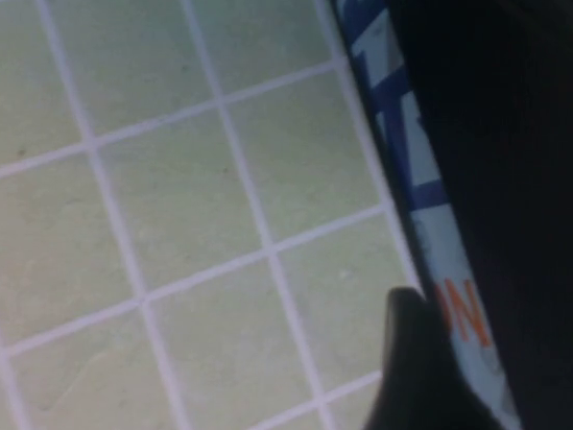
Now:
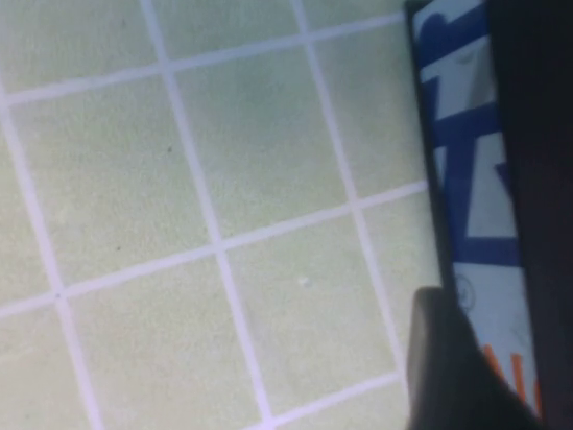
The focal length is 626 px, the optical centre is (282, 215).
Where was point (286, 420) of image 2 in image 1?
[336, 395]
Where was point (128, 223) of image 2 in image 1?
[195, 236]
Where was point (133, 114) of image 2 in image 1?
[193, 144]
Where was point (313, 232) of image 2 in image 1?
[351, 234]
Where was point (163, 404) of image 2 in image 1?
[232, 385]
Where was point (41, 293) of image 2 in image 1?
[128, 298]
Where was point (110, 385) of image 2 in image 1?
[188, 371]
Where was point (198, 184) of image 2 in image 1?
[251, 199]
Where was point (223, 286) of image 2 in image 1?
[276, 284]
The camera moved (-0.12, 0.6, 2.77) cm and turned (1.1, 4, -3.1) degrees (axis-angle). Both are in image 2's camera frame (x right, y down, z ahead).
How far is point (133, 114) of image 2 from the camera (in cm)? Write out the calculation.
In image 1: (193, 144)
Lens distortion: small
Corrected for the turn = (193, 144) rotated by (-1.1, -4, 3.1) degrees = (152, 149)
Disparity in y = 149 - 114 = 35 px
Pixels from centre = 149 - 215 = -66 px
Depth = (focal length * move down - pixels from centre * move ahead) / disparity = (626 * 0.6 - (-66) * 2.77) / 35 = (375.6 - (-182.82)) / 35 = 558.42 / 35 = 16.0 cm
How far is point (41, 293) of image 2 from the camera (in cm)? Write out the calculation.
In image 1: (128, 298)
Lens distortion: small
Corrected for the turn = (128, 298) rotated by (-1.1, -4, 3.1) degrees = (76, 302)
Disparity in x = 76 - 41 = 35 px
Pixels from centre = 76 - 282 = -206 px
Depth = (focal length * move right - pixels from centre * move ahead) / disparity = (626 * (-0.12) - (-206) * 2.77) / 35 = (-75.12 - (-570.62)) / 35 = 495.5 / 35 = 14.2 cm
